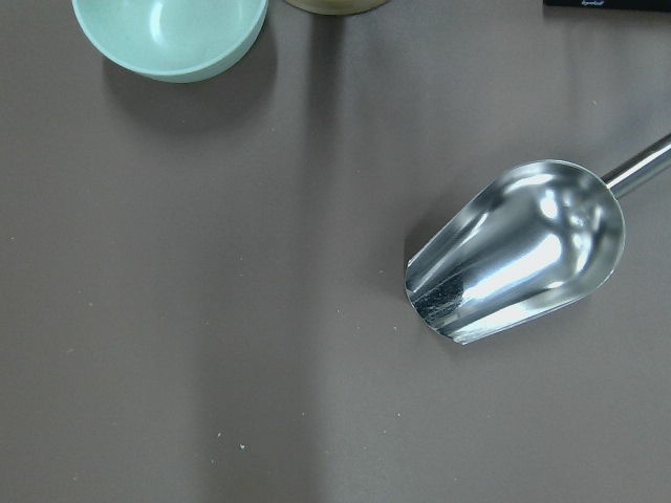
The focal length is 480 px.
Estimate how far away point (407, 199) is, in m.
0.36
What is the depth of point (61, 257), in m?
0.37
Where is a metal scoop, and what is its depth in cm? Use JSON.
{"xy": [537, 241], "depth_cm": 33.1}
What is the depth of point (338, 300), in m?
0.36
